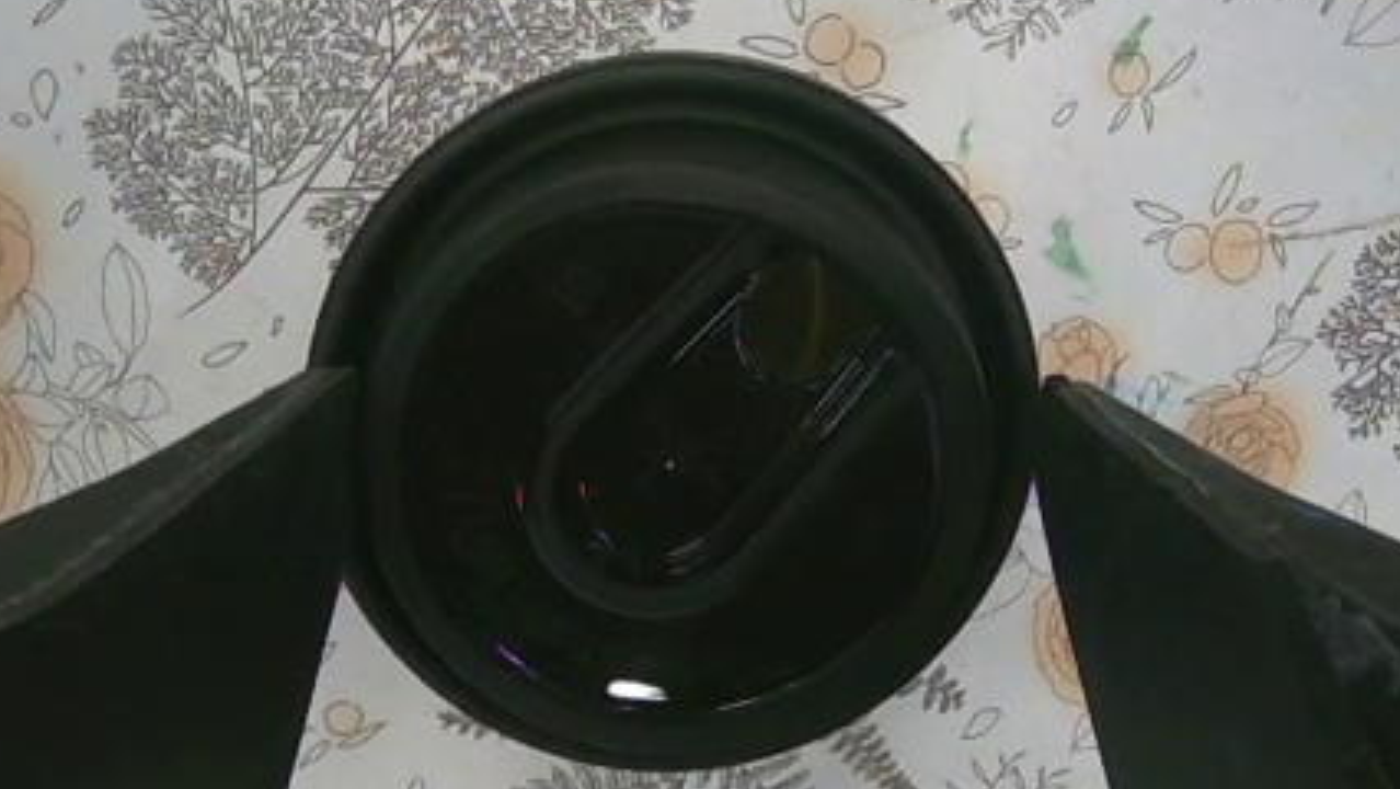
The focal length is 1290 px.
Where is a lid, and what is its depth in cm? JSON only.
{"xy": [681, 330], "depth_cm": 14.2}
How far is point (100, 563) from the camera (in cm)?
8.9
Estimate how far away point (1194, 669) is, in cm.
10.3
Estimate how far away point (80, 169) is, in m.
0.23
